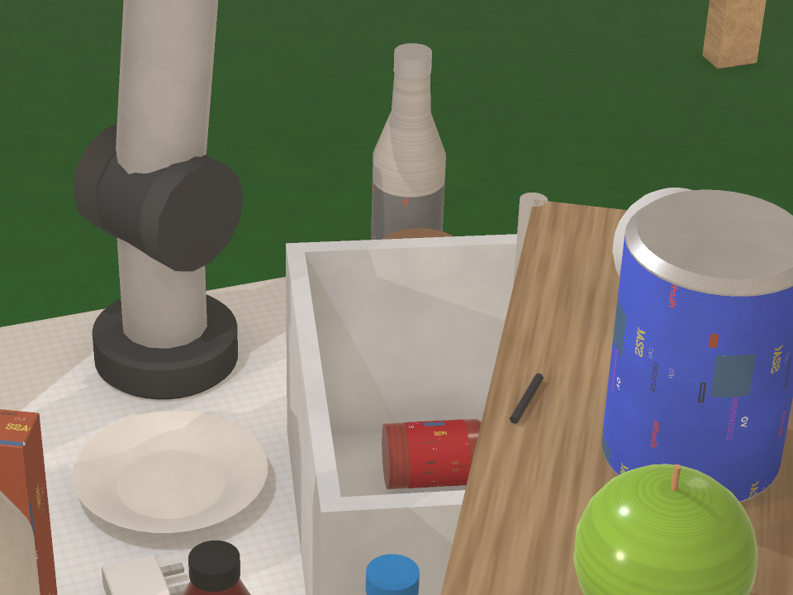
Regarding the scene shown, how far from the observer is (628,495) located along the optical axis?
649 mm

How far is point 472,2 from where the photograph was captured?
3872mm

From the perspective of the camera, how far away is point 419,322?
4.435ft

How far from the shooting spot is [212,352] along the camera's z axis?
1.43 m

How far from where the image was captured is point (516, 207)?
3162mm

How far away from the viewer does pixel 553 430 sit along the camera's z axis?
2.543 ft

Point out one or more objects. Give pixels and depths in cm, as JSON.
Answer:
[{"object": "plate", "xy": [169, 471], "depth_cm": 135.7}, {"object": "bottle", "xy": [428, 453], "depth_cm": 132.0}]

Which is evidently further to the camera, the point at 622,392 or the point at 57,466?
the point at 57,466

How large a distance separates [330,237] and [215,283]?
23.4 centimetres

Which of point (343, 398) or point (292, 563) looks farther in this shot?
point (343, 398)

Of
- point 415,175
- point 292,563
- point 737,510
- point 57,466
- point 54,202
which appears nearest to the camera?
point 737,510

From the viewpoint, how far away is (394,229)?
1503 mm

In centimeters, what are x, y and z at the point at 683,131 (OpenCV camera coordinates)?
(53.7, -31.0, 341.2)

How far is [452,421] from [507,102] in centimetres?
220.7

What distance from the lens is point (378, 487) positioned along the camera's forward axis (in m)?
1.35

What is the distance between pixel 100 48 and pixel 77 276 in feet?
2.76

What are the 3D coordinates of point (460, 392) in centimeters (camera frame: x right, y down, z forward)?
(4.9, 7.3, 139.2)

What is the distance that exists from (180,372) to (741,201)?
76.9 centimetres
